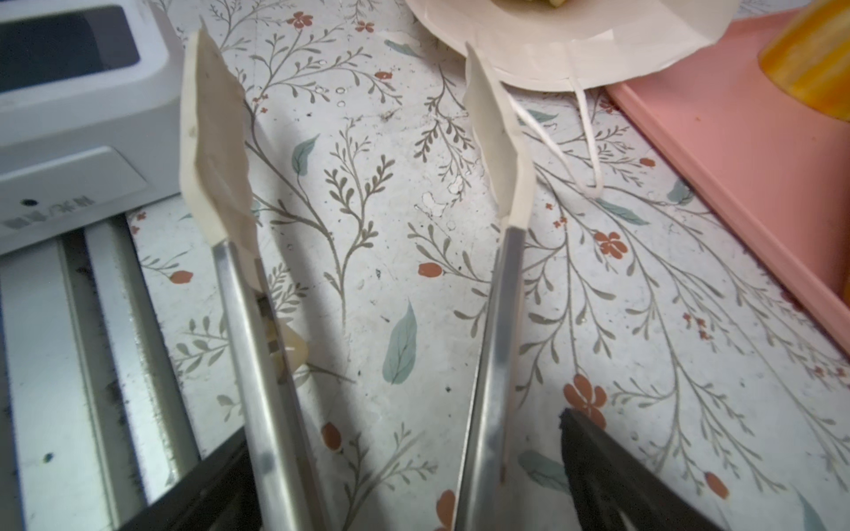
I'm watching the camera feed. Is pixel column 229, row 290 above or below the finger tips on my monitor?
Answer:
above
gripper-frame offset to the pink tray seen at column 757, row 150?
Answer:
right: 20.9 centimetres / up: 6.1 centimetres / forward: 12.8 centimetres
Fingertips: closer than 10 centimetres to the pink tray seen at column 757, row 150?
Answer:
no
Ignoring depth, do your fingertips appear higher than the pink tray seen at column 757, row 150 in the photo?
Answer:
no
